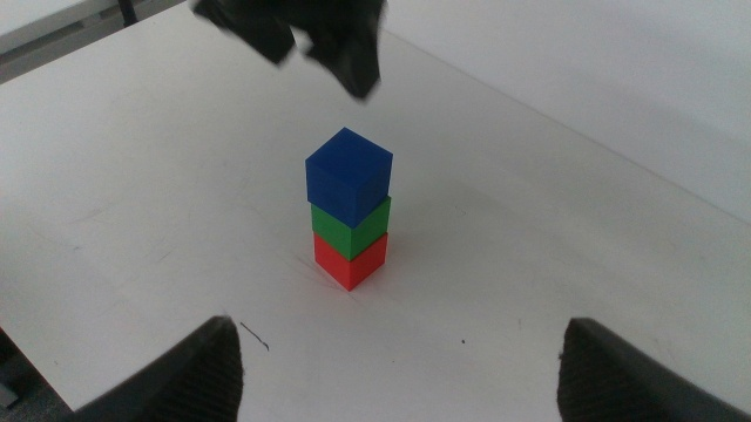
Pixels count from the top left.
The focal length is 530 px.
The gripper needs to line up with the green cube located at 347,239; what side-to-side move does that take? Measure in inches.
left by 1.2 inches
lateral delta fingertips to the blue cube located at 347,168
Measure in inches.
left by 1.2 inches
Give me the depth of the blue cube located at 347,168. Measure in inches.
16.2 inches
